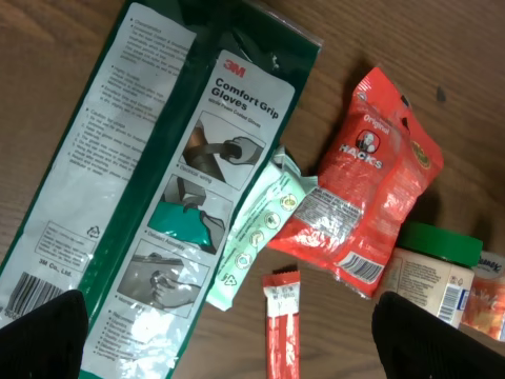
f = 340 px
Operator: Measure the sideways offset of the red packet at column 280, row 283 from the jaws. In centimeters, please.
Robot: 4.4 centimeters right
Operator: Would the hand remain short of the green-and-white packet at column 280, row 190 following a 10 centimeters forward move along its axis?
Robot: yep
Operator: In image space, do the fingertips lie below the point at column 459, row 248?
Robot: yep
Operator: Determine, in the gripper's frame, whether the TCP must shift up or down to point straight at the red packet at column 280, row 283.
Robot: down
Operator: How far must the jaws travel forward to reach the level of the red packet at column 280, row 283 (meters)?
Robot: 0.150 meters
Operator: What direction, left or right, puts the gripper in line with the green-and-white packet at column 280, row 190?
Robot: right
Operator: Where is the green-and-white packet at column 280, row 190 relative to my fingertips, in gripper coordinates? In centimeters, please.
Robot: 4.0 centimeters right / 4.0 centimeters down / 15.9 centimeters forward
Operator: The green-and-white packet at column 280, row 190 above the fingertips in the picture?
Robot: yep
